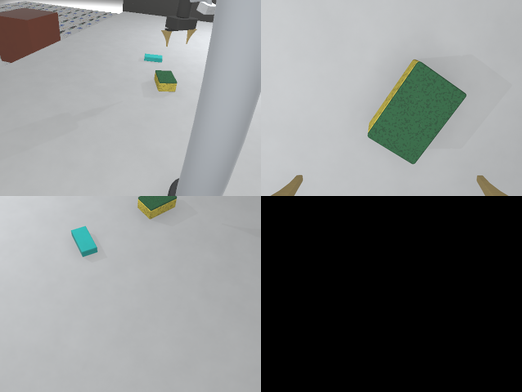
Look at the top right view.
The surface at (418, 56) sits 9.6 inches from the camera.
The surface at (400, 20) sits 9.2 inches from the camera.
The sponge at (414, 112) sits 8.7 inches from the camera.
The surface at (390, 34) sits 9.3 inches from the camera.
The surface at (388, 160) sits 10.6 inches from the camera.
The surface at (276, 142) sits 10.1 inches from the camera.
